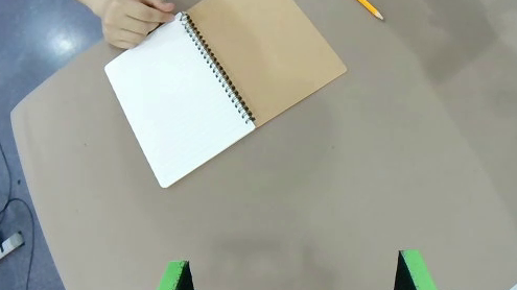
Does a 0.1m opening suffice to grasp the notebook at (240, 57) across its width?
No
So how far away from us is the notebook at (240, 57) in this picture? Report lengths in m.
~0.489m
